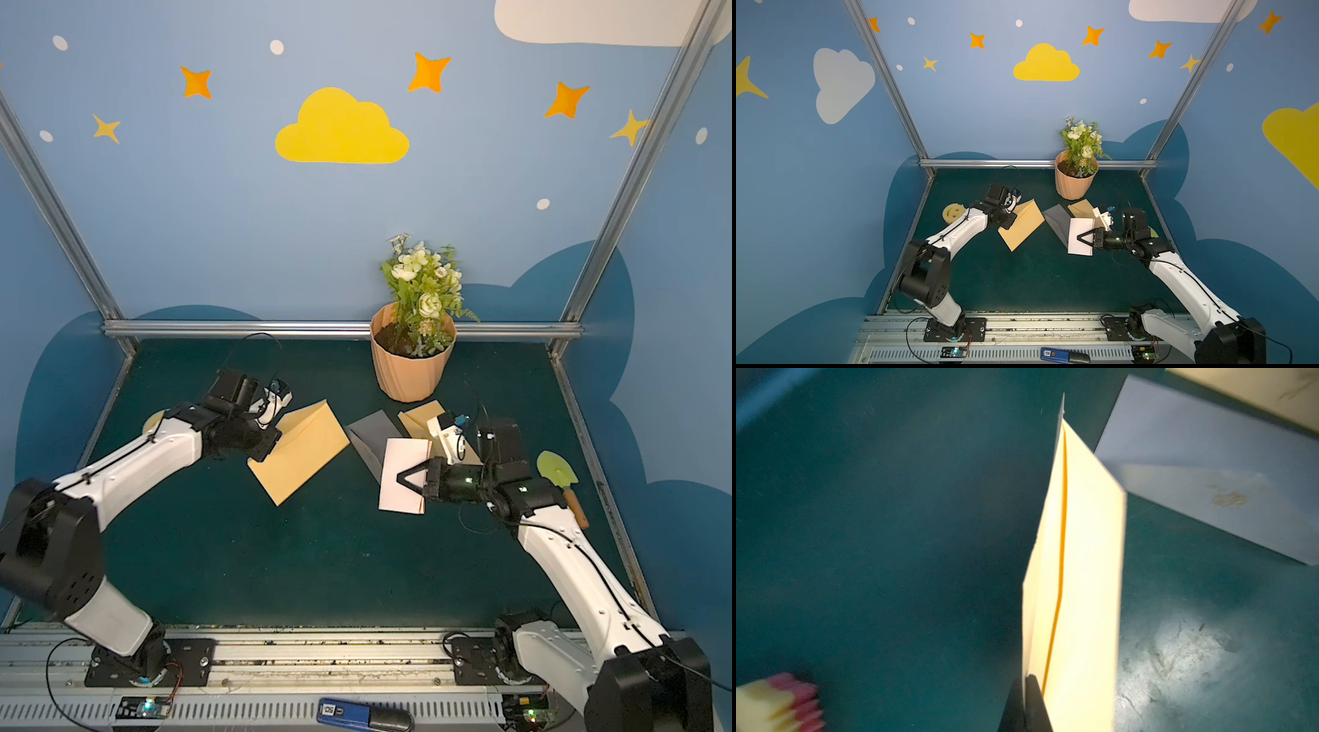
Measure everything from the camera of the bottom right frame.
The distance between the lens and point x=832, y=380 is 0.258 metres.
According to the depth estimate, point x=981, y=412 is 0.237 metres from the camera.
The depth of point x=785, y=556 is 0.235 metres.
